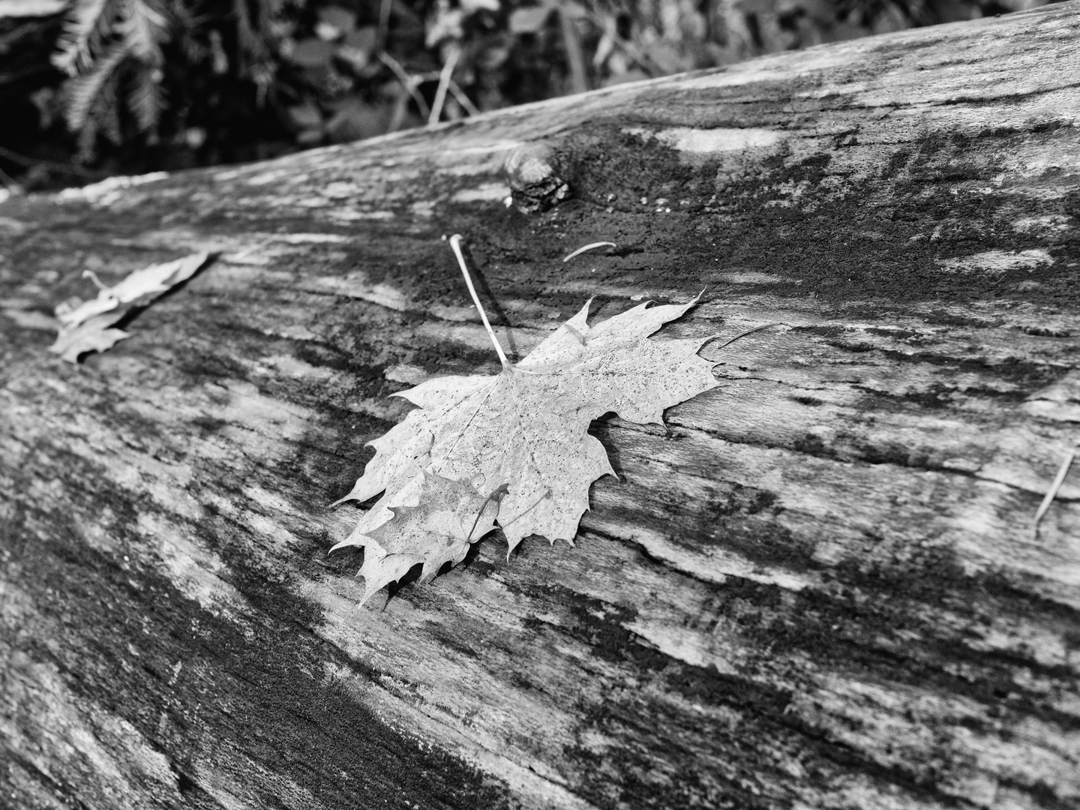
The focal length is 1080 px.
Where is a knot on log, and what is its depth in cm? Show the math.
Pixel: (535, 178)
Endpoints: (522, 145), (547, 208)
Size in pixels = sqrt((547 - 522)**2 + (208 - 145)**2) = 68 px
Real size ~ 2.5 cm
Distance = focal length * real size / size in pixels = 1080 * 2.5 / 68 = 39.7 cm
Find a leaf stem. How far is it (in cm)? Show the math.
Pixel: (476, 298)
Endpoints: (451, 237), (505, 367)
Size in pixels = sqrt((505 - 451)**2 + (367 - 237)**2) = 141 px
Real size ~ 5.2 cm
Distance = focal length * real size / size in pixels = 1080 * 5.2 / 141 = 39.8 cm
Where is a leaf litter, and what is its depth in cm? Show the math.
Pixel: (517, 439)
Endpoints: (331, 549), (697, 299)
Size in pixels = sqrt((697 - 331)**2 + (549 - 299)**2) = 443 px
Real size ~ 13.3 cm
Distance = focal length * real size / size in pixels = 1080 * 13.3 / 443 = 32.4 cm
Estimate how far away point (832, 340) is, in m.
0.313
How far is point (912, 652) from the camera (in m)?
0.257
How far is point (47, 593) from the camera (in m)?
0.378
